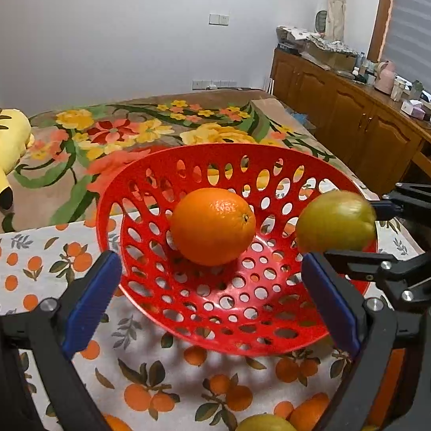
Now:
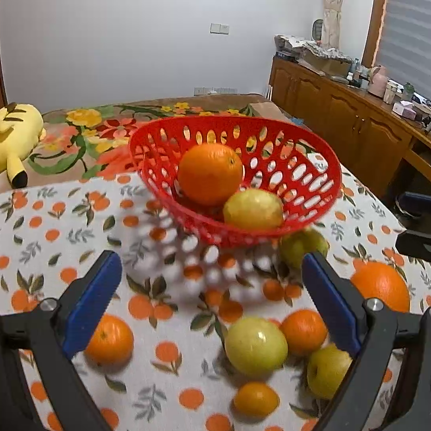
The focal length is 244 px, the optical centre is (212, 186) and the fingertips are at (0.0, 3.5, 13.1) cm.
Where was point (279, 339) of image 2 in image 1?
out of view
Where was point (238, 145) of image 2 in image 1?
[247, 181]
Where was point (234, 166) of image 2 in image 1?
[247, 224]
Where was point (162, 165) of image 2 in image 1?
[151, 219]
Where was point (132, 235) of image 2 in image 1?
[119, 307]
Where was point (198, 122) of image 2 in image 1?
[196, 154]
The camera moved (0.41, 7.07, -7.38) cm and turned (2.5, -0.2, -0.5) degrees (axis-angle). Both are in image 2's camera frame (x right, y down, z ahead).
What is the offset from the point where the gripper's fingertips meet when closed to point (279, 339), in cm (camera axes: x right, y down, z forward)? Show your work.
Same point in image 1: out of view, so can't triangulate
Depth ≈ 16.0 cm
Right of the camera ≈ 5.3 cm
Down from the camera ≈ 12.1 cm
From the fingertips = (right, down, depth) - fingertips = (5.3, 12.1, 16.0) - (0.0, 3.5, 13.1) = (5.3, 8.6, 2.9) cm
If I closed now, would that point be between the fingertips? no
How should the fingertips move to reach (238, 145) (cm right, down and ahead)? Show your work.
Same point in image 1: (247, 181)
Lens distortion: small
With the camera's turn undone = (247, 181) rotated by (-2.5, 0.2, 0.5) degrees = (248, 192)
Parallax in y = 192 - 145 = 47 px
Pixels from centre = 192 - 186 = 6 px
Depth = (focal length × move down - pixels from centre × move ahead) / parallax = (244 × 7.07 - 6 × (-7.38)) / 47 = (1725.08 - (-44.28)) / 47 = 1769.36 / 47 = 37.6 cm
Right of the camera = (x - centre x) × depth / focal length = (238 - 212) × 37.6 / 244 = 4.0 cm
Down from the camera = (y - centre y) × depth / focal length = (145 - 186) × 37.6 / 244 = -6.3 cm
From the fingertips = (right, down, depth) - fingertips = (4.0, -6.3, 37.6) - (0.0, 3.5, 13.1) = (4.0, -9.8, 24.5) cm
If I closed now, would that point be between the fingertips? no
